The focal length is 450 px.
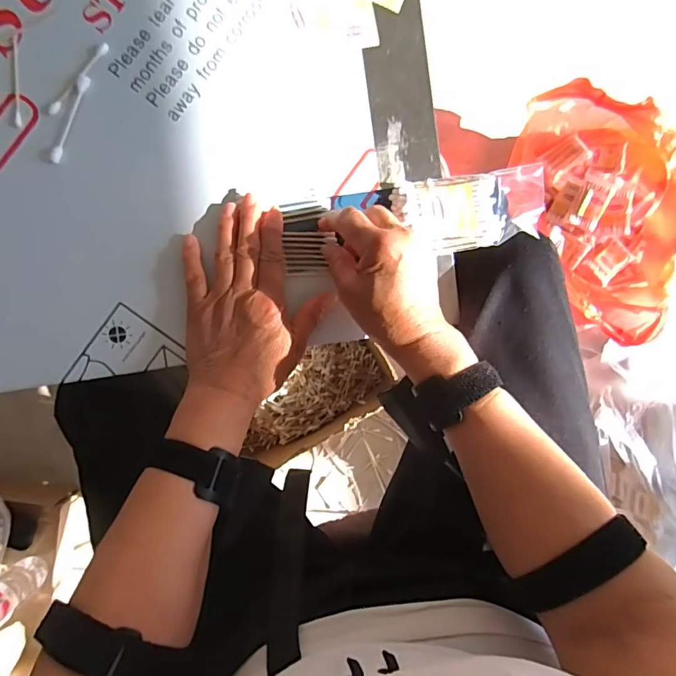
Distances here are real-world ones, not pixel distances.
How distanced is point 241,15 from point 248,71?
0.04m

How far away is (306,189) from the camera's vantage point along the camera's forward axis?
38.3cm

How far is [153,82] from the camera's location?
0.37 metres

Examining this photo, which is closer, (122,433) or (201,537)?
(201,537)

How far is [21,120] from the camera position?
0.36 metres

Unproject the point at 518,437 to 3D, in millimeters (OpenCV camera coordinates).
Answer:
(115, 63, 285)

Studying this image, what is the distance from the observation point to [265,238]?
36.8 cm

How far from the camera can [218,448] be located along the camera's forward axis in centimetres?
31.8

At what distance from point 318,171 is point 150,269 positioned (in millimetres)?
164

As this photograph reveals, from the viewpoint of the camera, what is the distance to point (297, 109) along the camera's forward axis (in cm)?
38.3

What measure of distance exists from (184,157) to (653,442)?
724mm

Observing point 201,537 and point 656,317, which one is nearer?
point 201,537

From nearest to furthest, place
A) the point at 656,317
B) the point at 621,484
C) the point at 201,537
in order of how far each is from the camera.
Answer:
the point at 201,537
the point at 656,317
the point at 621,484

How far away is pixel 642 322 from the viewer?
2.192 feet

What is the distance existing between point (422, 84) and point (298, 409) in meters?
0.52

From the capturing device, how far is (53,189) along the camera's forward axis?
361mm

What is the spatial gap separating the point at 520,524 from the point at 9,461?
0.89m

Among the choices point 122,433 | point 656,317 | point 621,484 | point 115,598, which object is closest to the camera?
point 115,598

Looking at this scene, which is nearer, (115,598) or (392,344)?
(115,598)

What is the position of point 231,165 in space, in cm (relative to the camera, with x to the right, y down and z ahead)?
(-8.9, -14.4, 37.6)

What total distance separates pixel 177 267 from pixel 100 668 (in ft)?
0.89

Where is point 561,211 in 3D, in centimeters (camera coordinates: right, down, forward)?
(38.4, -21.7, 77.2)

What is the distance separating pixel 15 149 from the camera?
35.8cm
